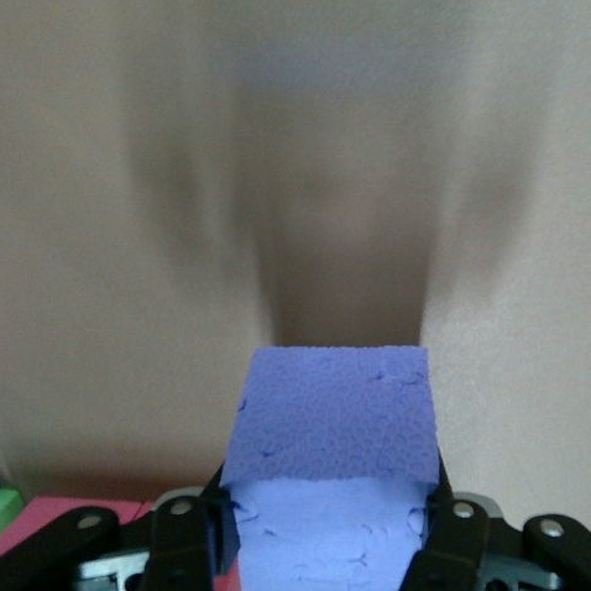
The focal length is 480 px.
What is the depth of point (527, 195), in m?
0.170
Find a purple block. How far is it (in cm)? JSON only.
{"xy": [327, 413], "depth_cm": 13.6}
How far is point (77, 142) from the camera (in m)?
0.177
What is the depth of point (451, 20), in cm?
15.2
